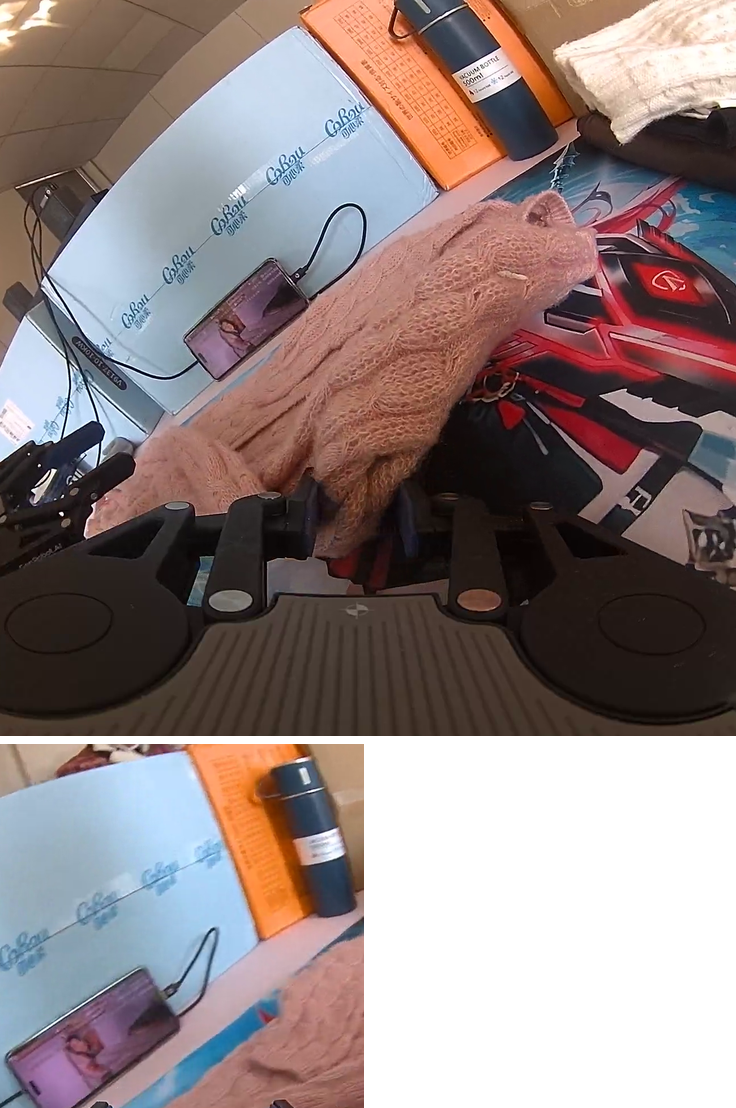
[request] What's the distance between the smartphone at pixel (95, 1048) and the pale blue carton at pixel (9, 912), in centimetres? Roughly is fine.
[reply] distance from the smartphone at pixel (95, 1048) to the pale blue carton at pixel (9, 912) is roughly 14 cm
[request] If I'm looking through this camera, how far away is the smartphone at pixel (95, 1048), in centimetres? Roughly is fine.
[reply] From where the picture was taken, the smartphone at pixel (95, 1048) is about 36 cm away.
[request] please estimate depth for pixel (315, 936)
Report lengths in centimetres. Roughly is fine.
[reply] The range from the camera to pixel (315, 936) is 52 cm.
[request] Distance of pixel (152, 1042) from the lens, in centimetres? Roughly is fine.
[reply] The distance from the camera to pixel (152, 1042) is 39 cm.
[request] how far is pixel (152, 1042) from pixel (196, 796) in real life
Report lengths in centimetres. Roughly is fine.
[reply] Pixel (152, 1042) lies at a distance from pixel (196, 796) of about 31 cm.
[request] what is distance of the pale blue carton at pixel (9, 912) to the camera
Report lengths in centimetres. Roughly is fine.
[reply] The range from the camera to the pale blue carton at pixel (9, 912) is 35 cm.
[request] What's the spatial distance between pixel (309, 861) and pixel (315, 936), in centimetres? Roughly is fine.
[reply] The distance of pixel (309, 861) from pixel (315, 936) is about 11 cm.
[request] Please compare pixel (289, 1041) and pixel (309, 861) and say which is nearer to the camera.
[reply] Looking at pixel (289, 1041) and pixel (309, 861), the camera sits closer to pixel (289, 1041).
